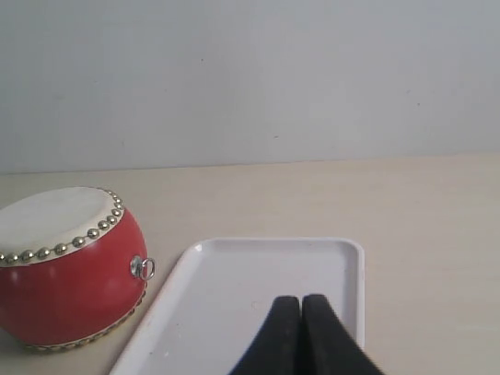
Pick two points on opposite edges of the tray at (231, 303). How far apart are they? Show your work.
True size ≈ 24.7 cm
Edge pixels: (110, 370), (364, 256)
Size in pixels = √((364 - 110)² + (370 - 256)²) = 278 px
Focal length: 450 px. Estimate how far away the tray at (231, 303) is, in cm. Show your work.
Distance from the camera = focal length × true size / size in pixels = 450 × 24.7 / 278 = 40.0 cm
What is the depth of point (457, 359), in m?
0.35
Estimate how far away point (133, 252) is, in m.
0.40
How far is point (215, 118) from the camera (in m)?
0.66
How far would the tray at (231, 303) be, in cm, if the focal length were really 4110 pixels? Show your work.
Distance from the camera = focal length × true size / size in pixels = 4110 × 24.7 / 278 = 365.2 cm
